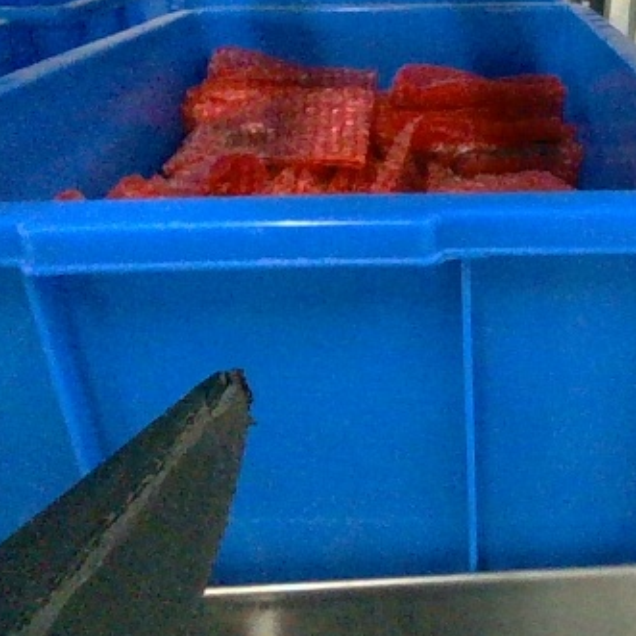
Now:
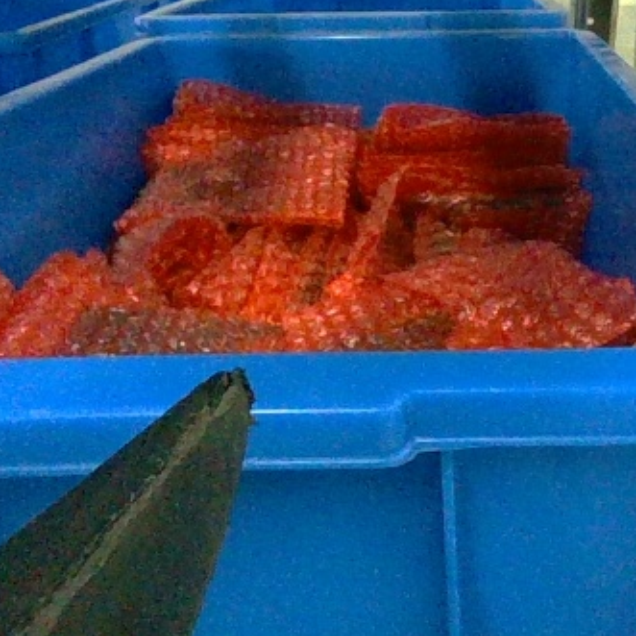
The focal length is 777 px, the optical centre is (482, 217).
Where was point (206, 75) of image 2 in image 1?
[236, 44]
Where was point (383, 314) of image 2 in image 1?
hidden
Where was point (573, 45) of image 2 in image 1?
[569, 16]
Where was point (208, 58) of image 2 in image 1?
[237, 29]
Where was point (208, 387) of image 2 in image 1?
on the gripper
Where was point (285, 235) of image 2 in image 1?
[314, 175]
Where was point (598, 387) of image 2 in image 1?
[576, 212]
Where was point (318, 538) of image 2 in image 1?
[368, 341]
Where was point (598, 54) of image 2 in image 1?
[591, 22]
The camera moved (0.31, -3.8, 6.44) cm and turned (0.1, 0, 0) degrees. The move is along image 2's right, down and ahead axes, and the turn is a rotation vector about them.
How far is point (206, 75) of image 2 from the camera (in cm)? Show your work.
Same point in image 1: (236, 44)
Lens distortion: small
Without the rotation = (236, 44) rotated by (-0.1, 0, 0) degrees = (236, 45)
Disparity in x = 236 - 206 = 30 px
Pixels from centre = 236 - 482 = -246 px
Depth = (focal length × move right - pixels from centre × move ahead) / disparity = (777 × 0.31 - (-246) × 6.44) / 30 = (240.87 - (-1584.24)) / 30 = 1825.11 / 30 = 60.8 cm
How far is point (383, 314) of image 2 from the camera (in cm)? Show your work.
Same point in image 1: hidden, so can't triangulate
Depth by eye ≈ 34.0 cm
